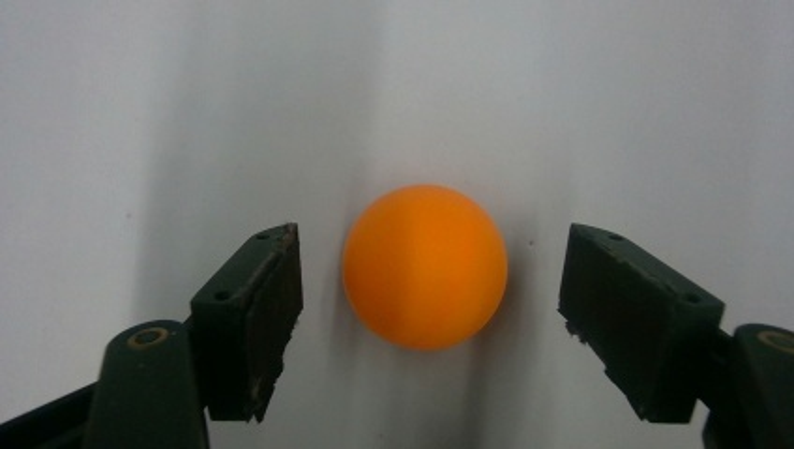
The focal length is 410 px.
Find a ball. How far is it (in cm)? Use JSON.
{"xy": [426, 268], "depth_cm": 8.8}
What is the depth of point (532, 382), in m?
0.121
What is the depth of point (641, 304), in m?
0.069
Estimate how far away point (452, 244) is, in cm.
8.9
